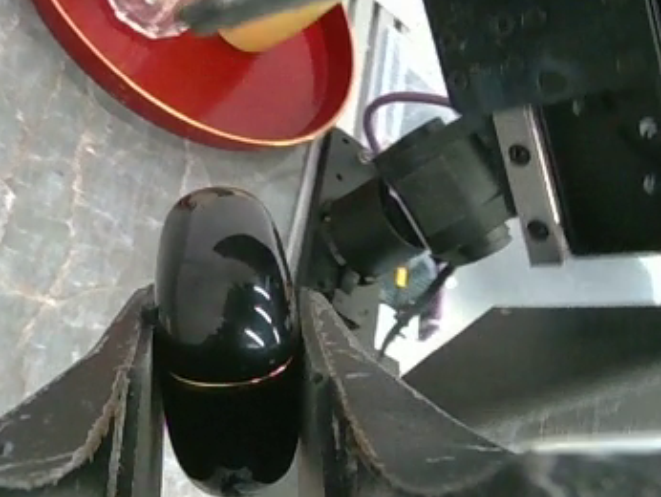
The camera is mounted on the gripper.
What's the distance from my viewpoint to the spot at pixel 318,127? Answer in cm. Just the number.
56.8
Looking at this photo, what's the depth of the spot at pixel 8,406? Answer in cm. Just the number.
34.4
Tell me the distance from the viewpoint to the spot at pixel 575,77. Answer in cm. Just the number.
16.8
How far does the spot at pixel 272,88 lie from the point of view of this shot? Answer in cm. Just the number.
57.5
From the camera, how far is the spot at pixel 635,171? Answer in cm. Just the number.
17.8
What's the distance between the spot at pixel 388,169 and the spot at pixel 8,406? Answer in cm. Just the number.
25.9
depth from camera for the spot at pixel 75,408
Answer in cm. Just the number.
8.7
